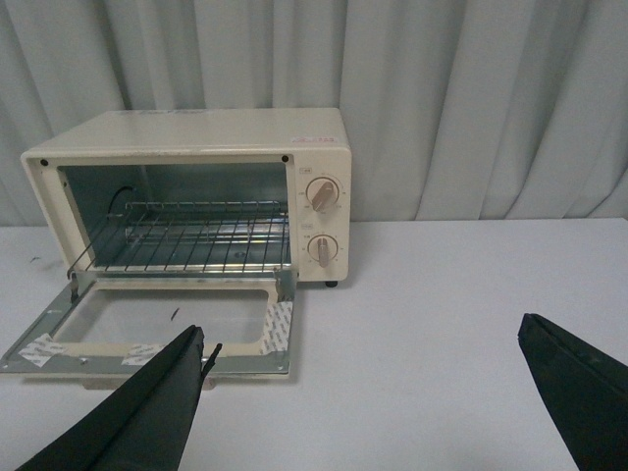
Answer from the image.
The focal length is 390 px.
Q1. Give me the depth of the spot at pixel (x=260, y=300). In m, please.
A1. Approximately 0.500 m.

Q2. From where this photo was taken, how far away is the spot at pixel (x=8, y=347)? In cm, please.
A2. It's roughly 43.1 cm from the lens.

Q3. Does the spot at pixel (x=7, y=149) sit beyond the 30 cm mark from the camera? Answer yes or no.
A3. yes

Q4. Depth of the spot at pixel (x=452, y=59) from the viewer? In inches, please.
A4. Its depth is about 21.0 in.

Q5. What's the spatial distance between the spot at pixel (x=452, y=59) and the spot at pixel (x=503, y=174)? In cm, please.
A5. roughly 21.0 cm

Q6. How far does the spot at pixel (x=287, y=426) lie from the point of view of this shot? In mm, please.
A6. Depth: 359 mm.

